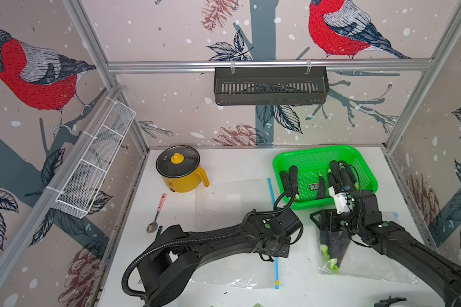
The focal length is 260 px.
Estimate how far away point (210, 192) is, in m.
1.07
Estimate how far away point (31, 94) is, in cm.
66.5
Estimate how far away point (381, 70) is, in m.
1.00
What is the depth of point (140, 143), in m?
1.23
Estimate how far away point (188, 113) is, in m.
1.12
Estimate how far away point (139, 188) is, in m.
1.10
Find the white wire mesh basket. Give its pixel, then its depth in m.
(83, 182), 0.828 m
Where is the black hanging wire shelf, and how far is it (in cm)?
(252, 86), 108.3 cm
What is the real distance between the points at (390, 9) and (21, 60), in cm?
107.4
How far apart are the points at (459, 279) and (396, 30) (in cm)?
81.0
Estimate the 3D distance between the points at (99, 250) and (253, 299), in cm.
57.9
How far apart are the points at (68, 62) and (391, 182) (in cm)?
127.8
